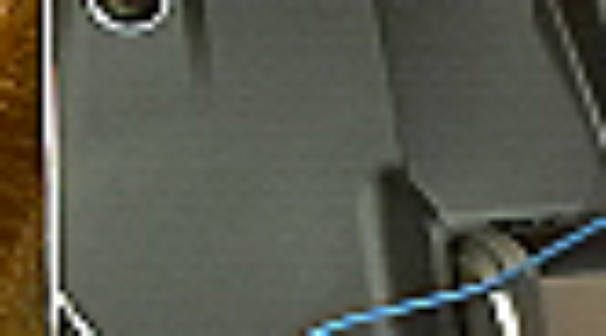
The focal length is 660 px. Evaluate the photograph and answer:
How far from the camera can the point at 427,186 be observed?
47.6 cm

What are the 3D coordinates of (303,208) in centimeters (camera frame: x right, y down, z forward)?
(0.0, 2.6, 42.7)

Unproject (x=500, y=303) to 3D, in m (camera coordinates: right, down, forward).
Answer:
(0.111, 0.076, 0.366)

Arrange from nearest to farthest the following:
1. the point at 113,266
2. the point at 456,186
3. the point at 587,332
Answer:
the point at 587,332 → the point at 113,266 → the point at 456,186

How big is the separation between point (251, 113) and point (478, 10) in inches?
8.66

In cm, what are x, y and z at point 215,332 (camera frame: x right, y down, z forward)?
(-5.2, 9.8, 39.6)

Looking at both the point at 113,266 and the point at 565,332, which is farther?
the point at 113,266

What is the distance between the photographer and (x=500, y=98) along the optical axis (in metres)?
0.519

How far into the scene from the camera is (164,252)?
16.07 inches

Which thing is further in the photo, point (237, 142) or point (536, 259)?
point (237, 142)

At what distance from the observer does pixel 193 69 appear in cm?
44.7

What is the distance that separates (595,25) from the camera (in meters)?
0.534

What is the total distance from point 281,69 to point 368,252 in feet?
0.458

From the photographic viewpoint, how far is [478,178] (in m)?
0.491

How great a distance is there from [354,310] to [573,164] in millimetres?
233

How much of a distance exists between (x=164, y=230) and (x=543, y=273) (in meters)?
0.225

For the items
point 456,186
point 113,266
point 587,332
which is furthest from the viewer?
point 456,186

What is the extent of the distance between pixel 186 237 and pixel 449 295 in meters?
0.163

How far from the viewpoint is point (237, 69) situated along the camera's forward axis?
0.452m

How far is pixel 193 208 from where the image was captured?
0.419 meters

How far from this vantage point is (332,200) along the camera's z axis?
0.431 m

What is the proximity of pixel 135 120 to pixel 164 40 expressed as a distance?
5.9cm

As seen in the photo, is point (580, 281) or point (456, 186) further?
point (456, 186)
